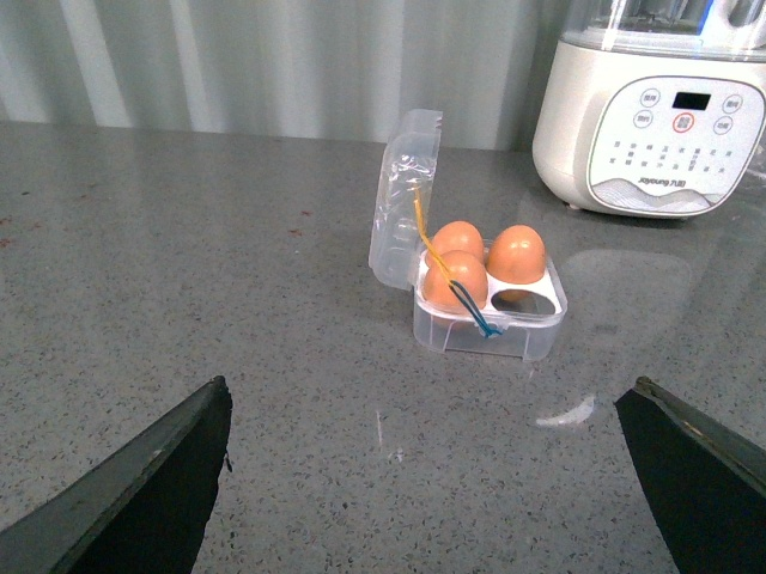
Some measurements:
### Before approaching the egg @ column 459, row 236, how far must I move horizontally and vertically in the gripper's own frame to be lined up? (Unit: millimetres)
right 47 mm / down 67 mm

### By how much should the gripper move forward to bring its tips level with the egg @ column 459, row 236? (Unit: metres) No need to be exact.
0.24 m

